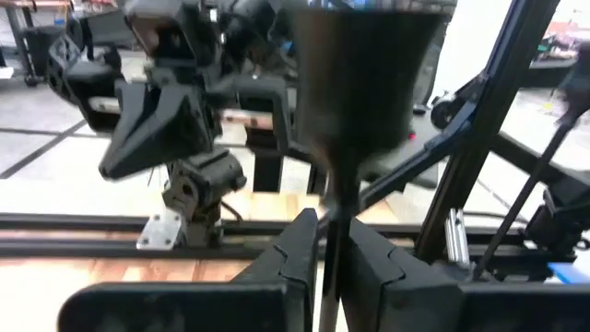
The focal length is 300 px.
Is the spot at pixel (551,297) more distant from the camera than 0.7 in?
yep
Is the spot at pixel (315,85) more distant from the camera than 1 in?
yep
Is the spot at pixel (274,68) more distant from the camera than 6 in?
yep
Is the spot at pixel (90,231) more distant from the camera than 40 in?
nope
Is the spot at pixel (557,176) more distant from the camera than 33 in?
nope
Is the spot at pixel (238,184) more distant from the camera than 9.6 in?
yep
